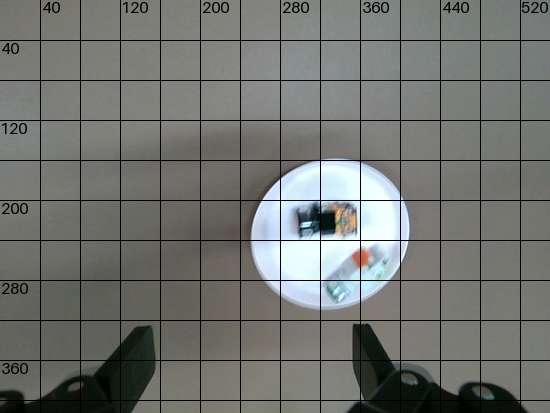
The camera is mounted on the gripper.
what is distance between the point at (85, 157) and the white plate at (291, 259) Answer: The real-world distance between the point at (85, 157) and the white plate at (291, 259) is approximately 0.265m.
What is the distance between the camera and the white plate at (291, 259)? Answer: The distance from the camera to the white plate at (291, 259) is 0.414m.
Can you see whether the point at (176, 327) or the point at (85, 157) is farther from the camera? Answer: Of the point at (176, 327) and the point at (85, 157), the one with the larger depth is the point at (176, 327).
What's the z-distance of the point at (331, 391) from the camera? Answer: The distance between the camera and the point at (331, 391) comes out to 0.478m.
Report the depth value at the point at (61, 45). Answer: From the viewpoint of this photo, the point at (61, 45) is 0.344m away.
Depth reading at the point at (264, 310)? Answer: The point at (264, 310) sits 0.438m from the camera.
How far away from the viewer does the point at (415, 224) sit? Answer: Relative to the camera, the point at (415, 224) sits at a depth of 0.410m.
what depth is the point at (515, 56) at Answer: In camera coordinates, the point at (515, 56) has a depth of 0.358m.
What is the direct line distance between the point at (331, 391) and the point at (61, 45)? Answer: Taking depth into account, the point at (331, 391) and the point at (61, 45) are 0.540m apart.
